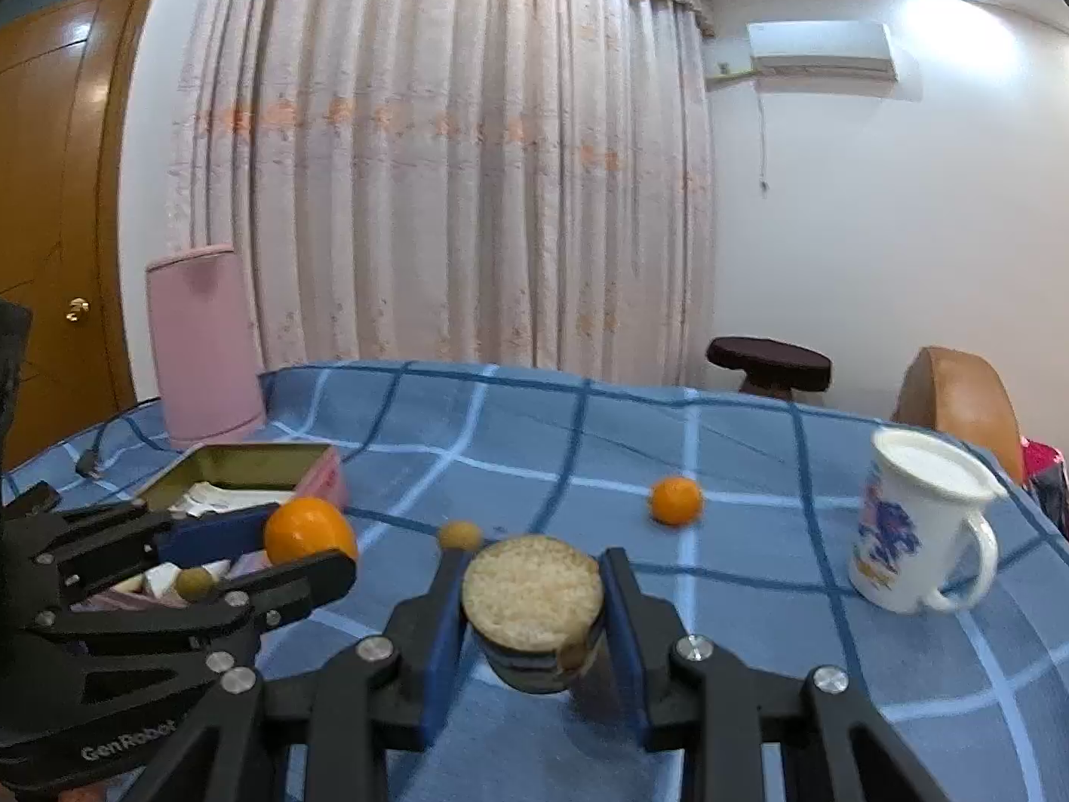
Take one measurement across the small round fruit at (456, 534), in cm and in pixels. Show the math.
Actual size ≈ 2.9 cm
Endpoints: (437, 533), (483, 537)
Size in pixels = √((483 − 437)² + (537 − 533)²) = 46 px
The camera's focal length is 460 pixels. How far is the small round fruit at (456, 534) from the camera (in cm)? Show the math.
Depth = focal length × actual size ÷ size in pixels = 460 × 2.9 ÷ 46 = 29.0 cm
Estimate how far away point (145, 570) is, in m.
0.12
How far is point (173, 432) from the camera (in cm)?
43.4
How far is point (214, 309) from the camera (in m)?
0.41
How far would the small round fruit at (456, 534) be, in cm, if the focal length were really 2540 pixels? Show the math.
Depth = focal length × actual size ÷ size in pixels = 2540 × 2.9 ÷ 46 = 160.1 cm
